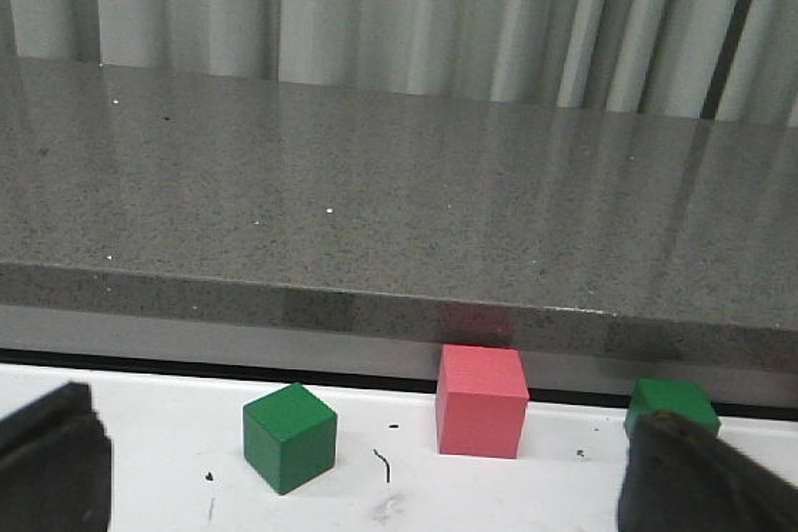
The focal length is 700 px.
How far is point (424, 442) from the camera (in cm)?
53.7
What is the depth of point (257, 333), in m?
0.570
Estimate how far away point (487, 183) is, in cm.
77.5
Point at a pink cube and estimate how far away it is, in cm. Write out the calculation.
Position in the image: (483, 390)
Endpoints: (477, 456), (486, 348)
Apparent size = sqrt((486 - 477)^2 + (456 - 348)^2) = 108 px
True size ≈ 8.2 cm
Depth = focal length * true size / apparent size = 700 * 8.2 / 108 = 53.1 cm
